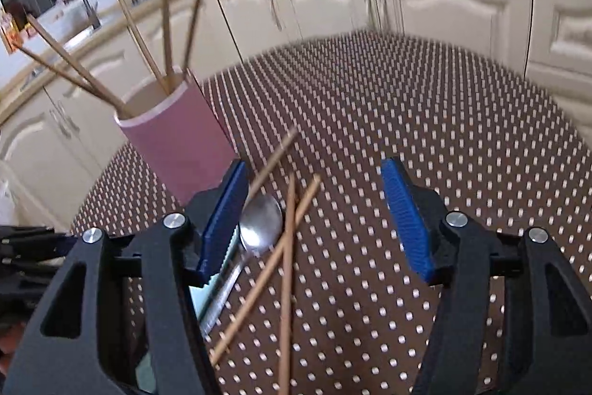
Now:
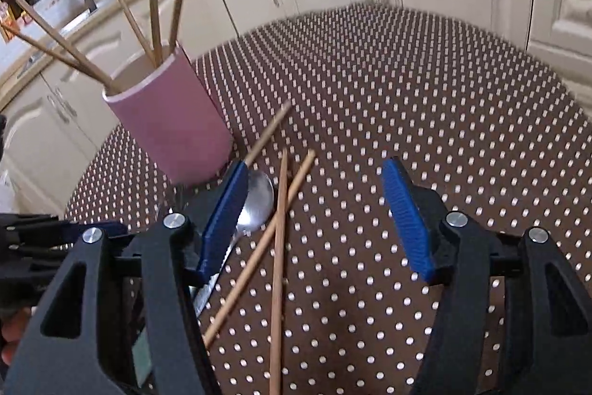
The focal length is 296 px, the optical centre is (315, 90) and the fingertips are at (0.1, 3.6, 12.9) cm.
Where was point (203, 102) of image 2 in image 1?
[211, 124]
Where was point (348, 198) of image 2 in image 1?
[353, 221]
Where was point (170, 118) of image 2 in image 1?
[182, 143]
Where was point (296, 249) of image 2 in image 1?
[303, 269]
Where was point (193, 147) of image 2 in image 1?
[201, 170]
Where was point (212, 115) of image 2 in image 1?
[220, 138]
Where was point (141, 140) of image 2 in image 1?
[148, 161]
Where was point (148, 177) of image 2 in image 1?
[157, 198]
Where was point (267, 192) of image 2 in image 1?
[275, 215]
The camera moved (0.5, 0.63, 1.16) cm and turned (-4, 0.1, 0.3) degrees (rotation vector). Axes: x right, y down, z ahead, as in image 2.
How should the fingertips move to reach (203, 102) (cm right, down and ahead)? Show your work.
In image 1: (211, 124)
Lens distortion: too large to triangulate
Estimated depth ≈ 22.9 cm
Right of the camera ≈ -9.2 cm
Down from the camera ≈ 1.0 cm
From the fingertips = (right, down, depth) - fingertips = (-9.2, 1.0, 22.9) - (0.1, 3.6, 12.9) = (-9.3, -2.6, 10.0) cm
Between the fingers? no
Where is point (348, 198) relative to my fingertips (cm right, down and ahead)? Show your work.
In image 1: (353, 221)
Lens distortion: small
Without the rotation = (353, 221) rotated by (4, -0.1, -0.3) degrees = (352, 197)
Parallax in x = 352 - 348 = 4 px, too small to triangulate
Estimated depth ≈ 19.9 cm
Right of the camera ≈ 2.3 cm
Down from the camera ≈ 7.7 cm
From the fingertips = (right, down, depth) - fingertips = (2.3, 7.7, 19.9) - (0.1, 3.6, 12.9) = (2.2, 4.1, 7.0) cm
Between the fingers? no
